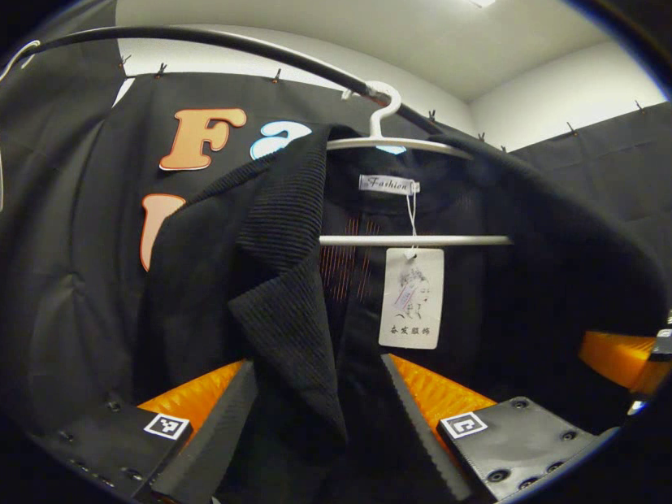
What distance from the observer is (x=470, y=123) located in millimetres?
1849

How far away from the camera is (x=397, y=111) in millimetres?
249

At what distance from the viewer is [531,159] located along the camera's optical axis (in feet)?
3.070

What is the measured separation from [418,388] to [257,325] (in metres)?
0.101

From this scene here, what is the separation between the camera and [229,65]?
86.5cm

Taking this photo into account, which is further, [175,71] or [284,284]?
[175,71]

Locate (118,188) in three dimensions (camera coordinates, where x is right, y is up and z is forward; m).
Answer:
(-0.761, 0.249, 0.648)

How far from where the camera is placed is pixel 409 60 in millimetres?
1570

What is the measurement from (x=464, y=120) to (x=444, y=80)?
0.482 m

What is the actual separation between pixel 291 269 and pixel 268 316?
0.037 metres

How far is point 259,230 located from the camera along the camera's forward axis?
17.3 centimetres

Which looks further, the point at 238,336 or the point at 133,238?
the point at 133,238

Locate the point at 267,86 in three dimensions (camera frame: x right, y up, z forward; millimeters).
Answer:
(-286, 818, 888)

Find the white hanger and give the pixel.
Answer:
[401,141]

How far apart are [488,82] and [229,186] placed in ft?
8.965

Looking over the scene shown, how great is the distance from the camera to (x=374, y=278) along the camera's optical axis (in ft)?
0.671

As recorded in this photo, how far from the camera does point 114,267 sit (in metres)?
0.637

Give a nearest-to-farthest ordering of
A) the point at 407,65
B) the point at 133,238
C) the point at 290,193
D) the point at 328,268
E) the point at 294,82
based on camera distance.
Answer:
the point at 290,193
the point at 328,268
the point at 133,238
the point at 294,82
the point at 407,65
